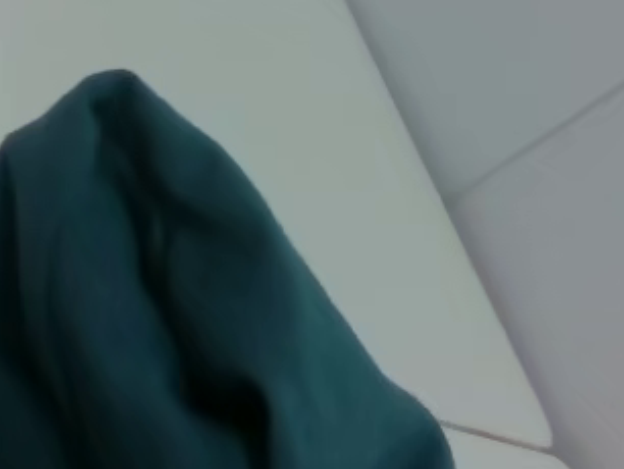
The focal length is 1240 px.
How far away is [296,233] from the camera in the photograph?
0.640 m

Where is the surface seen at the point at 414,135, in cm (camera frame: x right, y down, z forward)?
(7.3, -7.1, 90.0)

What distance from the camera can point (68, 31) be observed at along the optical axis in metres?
0.561

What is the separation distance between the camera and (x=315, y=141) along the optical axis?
0.739 m

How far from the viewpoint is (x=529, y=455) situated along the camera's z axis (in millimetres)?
736

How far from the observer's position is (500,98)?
87.3 cm

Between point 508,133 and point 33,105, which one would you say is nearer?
point 33,105

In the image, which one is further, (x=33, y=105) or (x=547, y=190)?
(x=547, y=190)

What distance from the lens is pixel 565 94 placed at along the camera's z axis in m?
0.846

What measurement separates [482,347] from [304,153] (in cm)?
16.7

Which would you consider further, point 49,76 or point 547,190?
point 547,190

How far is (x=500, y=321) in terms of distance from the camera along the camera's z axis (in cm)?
83.2

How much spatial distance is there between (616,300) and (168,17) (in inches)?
13.25

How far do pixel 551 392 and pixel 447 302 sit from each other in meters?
0.096

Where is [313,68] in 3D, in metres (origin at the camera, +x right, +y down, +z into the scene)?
(0.001, -0.108, 0.807)

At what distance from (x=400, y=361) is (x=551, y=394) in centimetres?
18.3

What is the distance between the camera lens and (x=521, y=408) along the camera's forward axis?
76.9 cm

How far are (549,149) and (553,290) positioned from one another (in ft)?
0.309

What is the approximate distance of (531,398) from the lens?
2.609 ft

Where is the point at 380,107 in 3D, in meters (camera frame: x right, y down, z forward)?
(0.048, -0.089, 0.877)

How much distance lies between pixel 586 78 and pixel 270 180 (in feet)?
0.934
